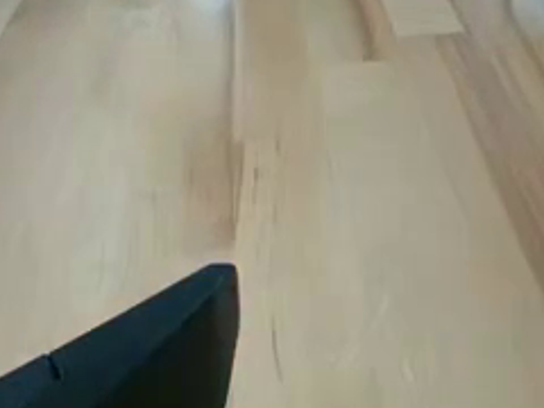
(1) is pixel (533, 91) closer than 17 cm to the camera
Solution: no
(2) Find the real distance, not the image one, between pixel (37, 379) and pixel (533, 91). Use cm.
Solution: 33.4 cm
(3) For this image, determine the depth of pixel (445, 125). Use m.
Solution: 0.344 m
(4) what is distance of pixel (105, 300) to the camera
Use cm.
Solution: 27.9 cm
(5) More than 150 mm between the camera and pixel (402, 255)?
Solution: yes
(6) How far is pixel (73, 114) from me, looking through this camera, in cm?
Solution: 38.2 cm
